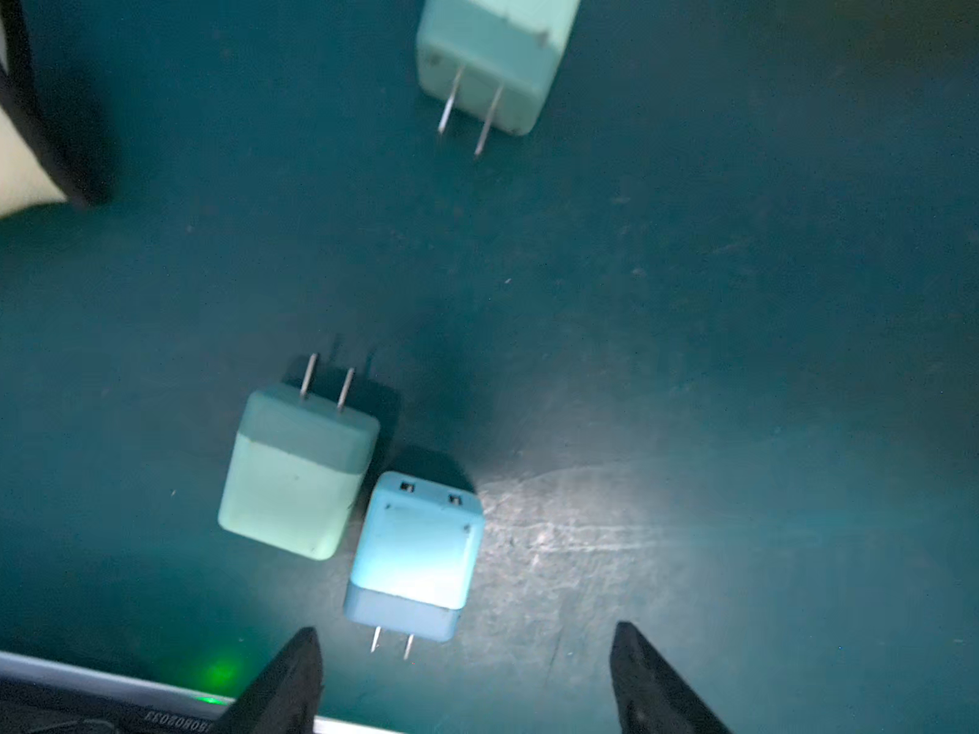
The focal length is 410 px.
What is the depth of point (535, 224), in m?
0.151
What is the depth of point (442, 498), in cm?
14.7
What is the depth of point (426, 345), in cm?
15.6
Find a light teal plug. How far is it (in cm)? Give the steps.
Pixel: (492, 47)
Edge pixels: (419, 78), (553, 78)
Size in pixels = 553 − 419 = 134 px
Physical size ≈ 4.1 cm
Distance = focal length × physical size ÷ size in pixels = 410 × 4.1 ÷ 134 = 12.5 cm
